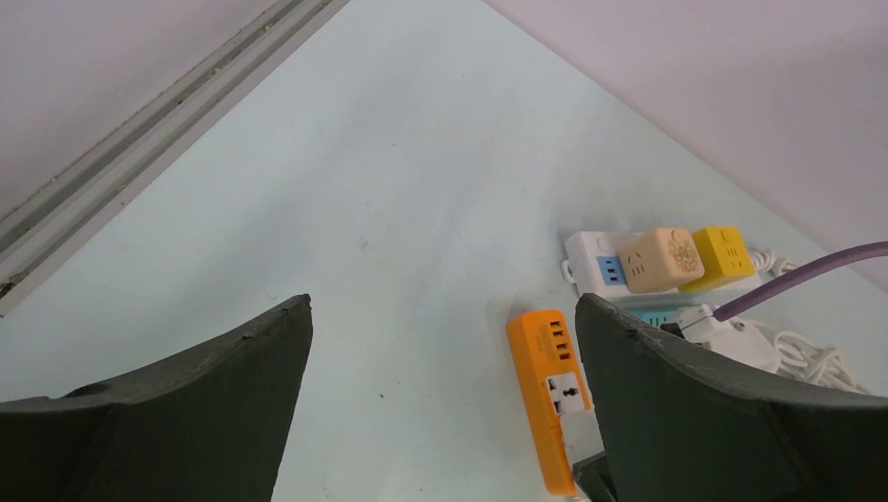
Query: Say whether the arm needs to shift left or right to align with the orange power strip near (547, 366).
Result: right
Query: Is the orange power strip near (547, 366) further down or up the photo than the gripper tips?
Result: down
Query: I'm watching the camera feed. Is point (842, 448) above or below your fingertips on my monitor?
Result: below
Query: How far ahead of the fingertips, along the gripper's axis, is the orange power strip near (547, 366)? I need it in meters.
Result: 0.101
